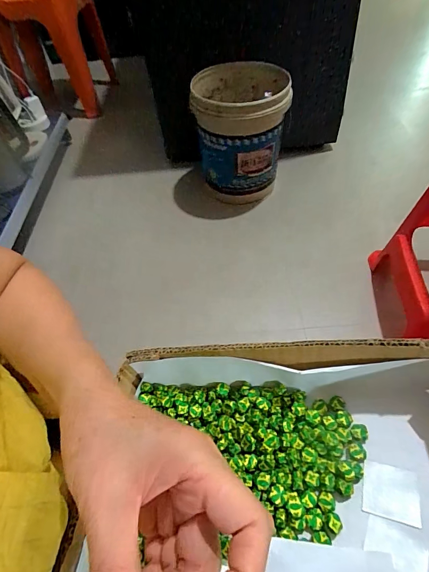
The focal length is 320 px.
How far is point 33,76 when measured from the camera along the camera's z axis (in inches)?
67.93

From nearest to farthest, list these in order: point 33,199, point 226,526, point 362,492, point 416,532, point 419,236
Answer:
point 226,526 < point 416,532 < point 362,492 < point 419,236 < point 33,199

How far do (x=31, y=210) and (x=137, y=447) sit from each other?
109.8 centimetres

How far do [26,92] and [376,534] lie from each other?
1.516 metres

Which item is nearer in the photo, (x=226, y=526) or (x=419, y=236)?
(x=226, y=526)

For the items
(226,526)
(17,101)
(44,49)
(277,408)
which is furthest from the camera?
(44,49)

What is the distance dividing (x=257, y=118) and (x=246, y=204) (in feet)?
0.935

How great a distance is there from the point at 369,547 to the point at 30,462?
222 mm

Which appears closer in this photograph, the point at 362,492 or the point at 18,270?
the point at 362,492

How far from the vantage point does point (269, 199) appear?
40.43 inches

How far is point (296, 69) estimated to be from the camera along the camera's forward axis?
847 mm

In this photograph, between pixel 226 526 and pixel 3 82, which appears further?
pixel 3 82

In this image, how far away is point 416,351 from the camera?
0.755 ft

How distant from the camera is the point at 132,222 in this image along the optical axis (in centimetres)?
109.2

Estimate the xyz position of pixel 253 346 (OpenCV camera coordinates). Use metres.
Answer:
(0.033, 0.051, 0.267)

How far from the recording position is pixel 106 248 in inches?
41.06

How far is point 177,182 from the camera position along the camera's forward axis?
1.089 meters

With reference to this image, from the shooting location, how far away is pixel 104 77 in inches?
64.28

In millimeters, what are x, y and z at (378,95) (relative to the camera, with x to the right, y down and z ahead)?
(568, -658, 1105)

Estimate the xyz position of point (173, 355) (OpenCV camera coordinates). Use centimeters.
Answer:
(-3.7, 6.3, 29.0)

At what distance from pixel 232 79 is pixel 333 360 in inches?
33.99

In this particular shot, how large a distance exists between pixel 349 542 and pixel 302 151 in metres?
1.136

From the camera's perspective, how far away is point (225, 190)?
101.9cm
